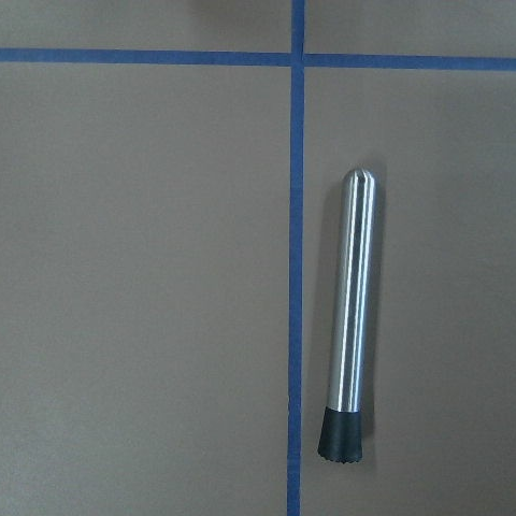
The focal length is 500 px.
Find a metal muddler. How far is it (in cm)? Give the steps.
Pixel: (340, 438)
Opposite edges: (339, 461), (355, 170)
Apparent size = √((355 − 339)² + (461 − 170)²) = 291 px
True size ≈ 20.8 cm
Distance = focal length × true size / apparent size = 500 × 20.8 / 291 = 35.7 cm
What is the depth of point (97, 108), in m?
0.367
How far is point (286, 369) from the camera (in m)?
0.375
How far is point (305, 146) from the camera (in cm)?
37.2
